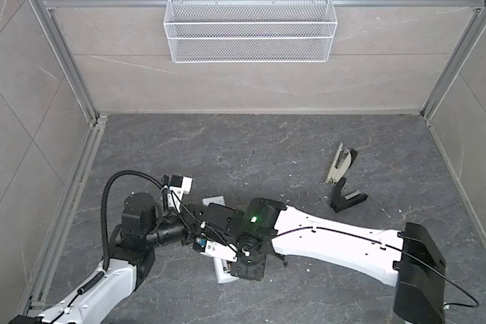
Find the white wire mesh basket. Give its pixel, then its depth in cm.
(188, 40), 100.3 cm
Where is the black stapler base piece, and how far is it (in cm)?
(339, 202), 98.7 cm
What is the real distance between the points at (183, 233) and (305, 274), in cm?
34.7
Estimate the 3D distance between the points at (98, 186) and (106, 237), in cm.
44.8
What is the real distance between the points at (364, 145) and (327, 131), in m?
0.13
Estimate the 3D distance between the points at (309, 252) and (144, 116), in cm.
87.3
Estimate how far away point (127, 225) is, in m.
0.65
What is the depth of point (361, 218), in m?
0.97
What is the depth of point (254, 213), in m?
0.56
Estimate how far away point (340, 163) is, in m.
1.06
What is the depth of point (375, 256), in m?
0.47
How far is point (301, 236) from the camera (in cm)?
51.5
